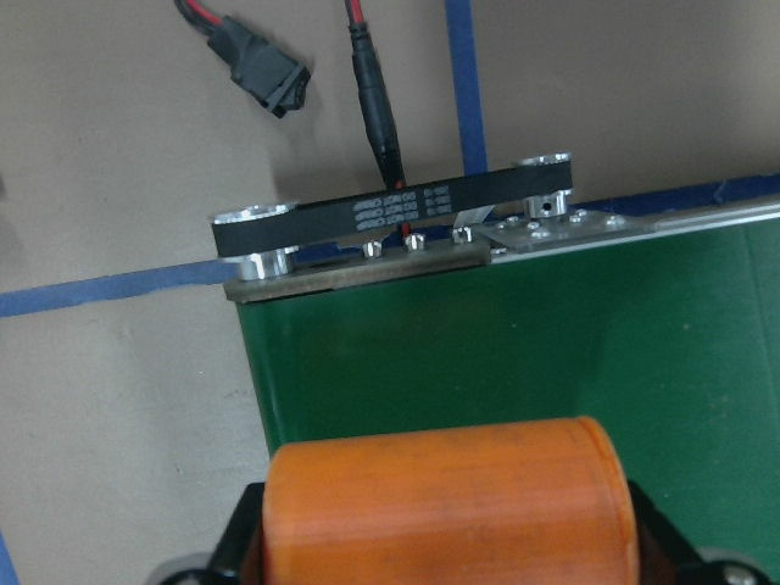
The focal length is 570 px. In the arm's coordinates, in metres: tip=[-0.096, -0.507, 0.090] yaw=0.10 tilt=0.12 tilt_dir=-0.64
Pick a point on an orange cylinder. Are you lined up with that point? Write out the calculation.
Orange cylinder: pixel (445, 500)
Where the gripper would land: (402, 380)
Error right in the image: about -0.005 m (measured parallel to the ground, though from here the point appears right of the landing spot)
Error up in the image: about 0.025 m (measured parallel to the ground, though from here the point appears below the landing spot)
Image right, in the arm's axes = (cos(yaw), sin(yaw)) = (cos(0.10), sin(0.10)) = (0.995, 0.100)
Image up, in the arm's axes = (-sin(yaw), cos(yaw)) = (-0.100, 0.995)
Move = error right * image right + error up * image up = -0.005 * (0.995, 0.100) + 0.025 * (-0.100, 0.995) = (-0.007, 0.024) m
Target = tip + move = (-0.096, -0.507) + (-0.007, 0.024) = (-0.103, -0.483) m
Length of the move = sqrt((-0.007)^2 + 0.024^2) = 0.025 m
Lined up (within 0.02 m)? 0.025 >= 0.02, so no
